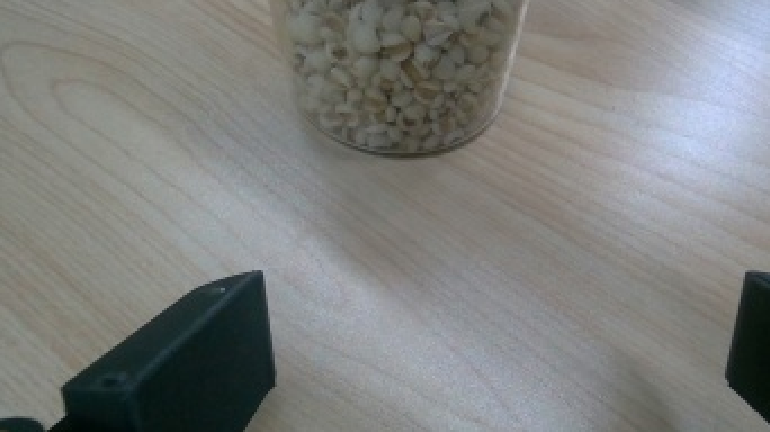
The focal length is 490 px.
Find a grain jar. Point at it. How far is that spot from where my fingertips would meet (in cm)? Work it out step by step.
Where the fingertips would meet: at (497, 294), depth ≈ 11.2 cm
Grain jar: at (399, 64), depth ≈ 11.3 cm
Forward = object depth − fingertip depth = 11.3 − 11.2 = 0.1 cm
Right of the fingertips ≈ -2.2 cm
Down from the fingertips ≈ -5.3 cm
Total distance = √(forward² + right² + down²) = √(0.1² + (-2.2)² + (-5.3)²) = 5.7 cm
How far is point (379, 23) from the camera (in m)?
0.105
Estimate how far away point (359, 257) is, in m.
0.121
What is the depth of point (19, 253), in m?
0.111
